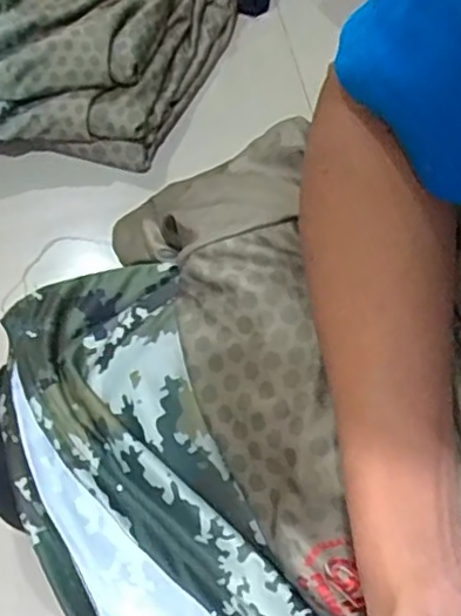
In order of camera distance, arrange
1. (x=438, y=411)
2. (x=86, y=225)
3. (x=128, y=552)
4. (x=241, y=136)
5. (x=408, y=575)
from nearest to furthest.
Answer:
(x=408, y=575) → (x=438, y=411) → (x=128, y=552) → (x=86, y=225) → (x=241, y=136)

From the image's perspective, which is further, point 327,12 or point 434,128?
point 327,12

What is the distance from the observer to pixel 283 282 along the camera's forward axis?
0.429m

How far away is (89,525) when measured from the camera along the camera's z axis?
1.454 ft

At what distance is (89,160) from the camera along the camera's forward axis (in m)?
0.742

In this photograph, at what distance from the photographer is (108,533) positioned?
44.3cm

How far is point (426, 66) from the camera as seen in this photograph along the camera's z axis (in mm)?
332

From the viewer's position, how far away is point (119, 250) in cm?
63.7

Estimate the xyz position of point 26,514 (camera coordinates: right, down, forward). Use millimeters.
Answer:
(-135, 137, 446)

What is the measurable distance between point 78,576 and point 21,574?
12.7cm

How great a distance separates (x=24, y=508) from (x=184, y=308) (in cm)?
17.0

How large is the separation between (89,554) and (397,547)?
9.15 inches

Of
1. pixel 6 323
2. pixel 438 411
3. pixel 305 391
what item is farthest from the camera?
pixel 6 323

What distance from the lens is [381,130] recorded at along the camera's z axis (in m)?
0.365

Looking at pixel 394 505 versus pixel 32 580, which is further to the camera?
pixel 32 580

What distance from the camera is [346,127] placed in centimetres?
37.5

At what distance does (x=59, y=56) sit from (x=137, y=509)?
0.461 meters

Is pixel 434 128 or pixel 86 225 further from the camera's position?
pixel 86 225

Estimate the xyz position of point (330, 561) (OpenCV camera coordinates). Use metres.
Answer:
(0.056, 0.143, 0.380)

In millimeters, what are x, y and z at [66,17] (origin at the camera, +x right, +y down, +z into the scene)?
(-167, -292, 730)

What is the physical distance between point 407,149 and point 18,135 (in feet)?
1.572

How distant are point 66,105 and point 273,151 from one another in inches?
9.86

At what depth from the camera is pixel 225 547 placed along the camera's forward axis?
41.6cm
